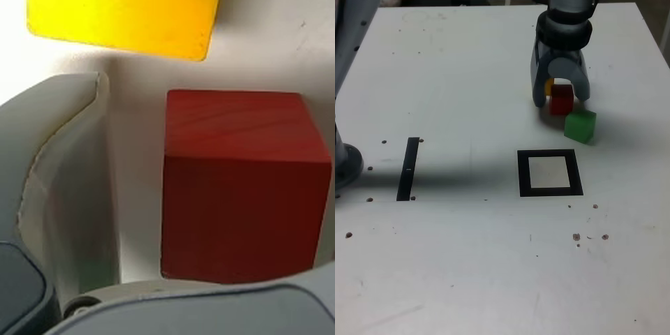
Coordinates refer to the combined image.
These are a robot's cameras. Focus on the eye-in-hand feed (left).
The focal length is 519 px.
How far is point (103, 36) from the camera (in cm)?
11.3
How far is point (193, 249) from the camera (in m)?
0.125
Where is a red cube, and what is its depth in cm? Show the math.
Location: (245, 183)
Edge pixels: (164, 184), (328, 190)
Size in the image = √((328 - 164)² + (190 - 184)²) = 164 px
Actual size ≈ 3.7 cm
Depth = focal length × actual size / size in the image = 519 × 3.7 / 164 = 11.7 cm
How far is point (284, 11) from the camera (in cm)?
14.4
